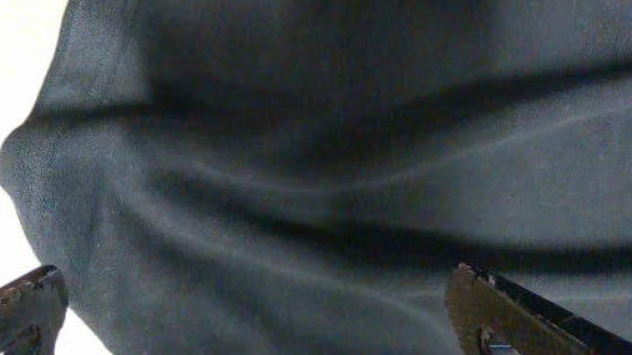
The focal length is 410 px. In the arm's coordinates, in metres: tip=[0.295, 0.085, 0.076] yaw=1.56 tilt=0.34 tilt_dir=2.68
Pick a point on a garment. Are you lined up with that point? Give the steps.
Garment: at (343, 115)
Where the gripper would land: (226, 187)
Offset right in the image ≈ 0.053 m
Offset up in the image ≈ 0.033 m
Image right, in the arm's axes = (cos(yaw), sin(yaw)) = (cos(1.56), sin(1.56)) = (0.011, 1.000)
Image up, in the arm's axes = (-sin(yaw), cos(yaw)) = (-1.000, 0.011)
Move = offset right × image right + offset up × image up = 0.053 × (0.011, 1.000) + 0.033 × (-1.000, 0.011) = (-0.032, 0.053) m
New position = tip + move = (0.295, 0.085) + (-0.032, 0.053) = (0.263, 0.138) m
Length of the move = √((-0.032)² + 0.053²) = 0.062 m
Lined up (within 0.02 m)? 0.062 ≥ 0.02, so no
